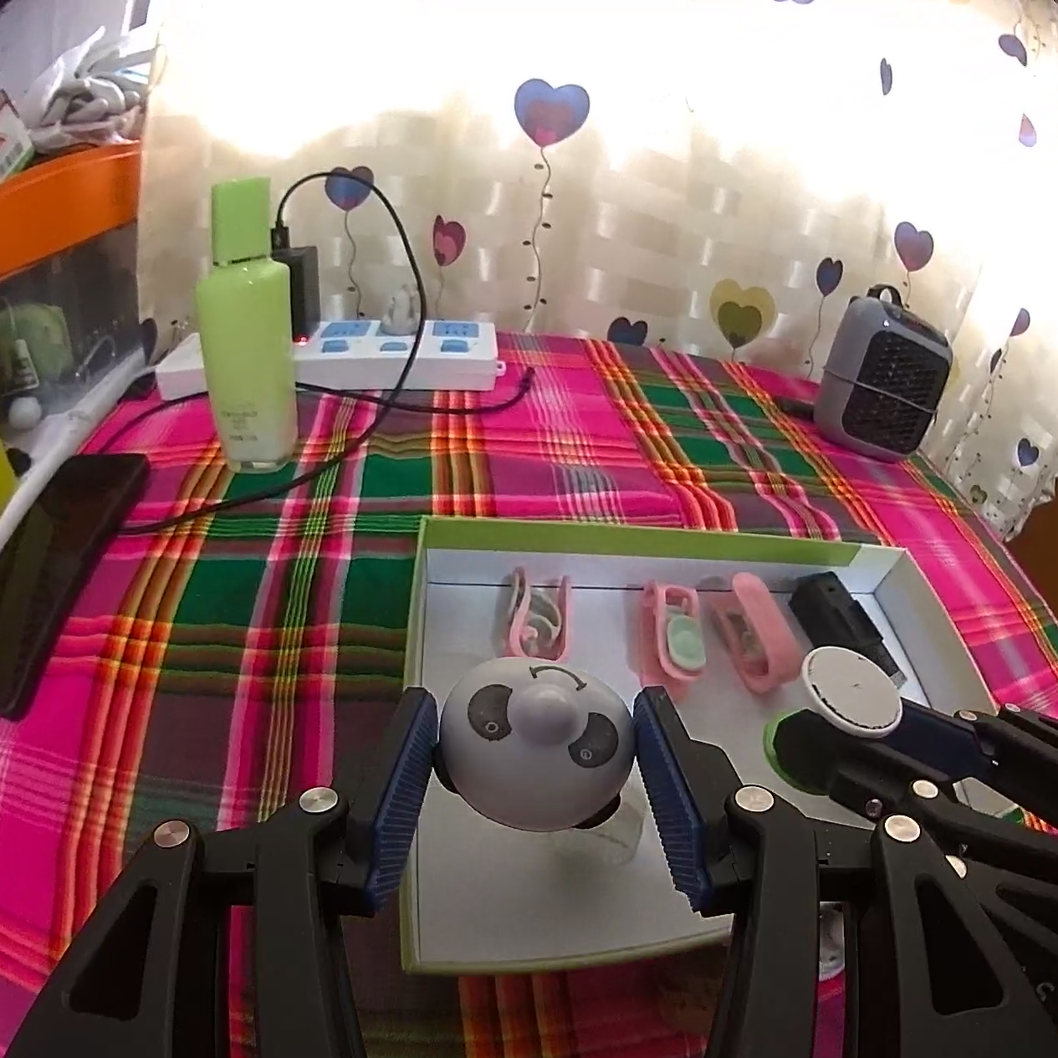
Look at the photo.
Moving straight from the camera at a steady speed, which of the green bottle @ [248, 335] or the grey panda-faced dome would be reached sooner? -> The grey panda-faced dome
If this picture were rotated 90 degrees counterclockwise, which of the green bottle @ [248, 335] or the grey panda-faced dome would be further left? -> The green bottle
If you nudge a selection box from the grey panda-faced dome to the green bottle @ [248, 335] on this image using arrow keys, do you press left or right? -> Left
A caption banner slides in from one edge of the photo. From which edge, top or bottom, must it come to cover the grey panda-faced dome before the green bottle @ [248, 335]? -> Bottom
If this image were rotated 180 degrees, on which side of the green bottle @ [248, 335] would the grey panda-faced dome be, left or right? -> Left
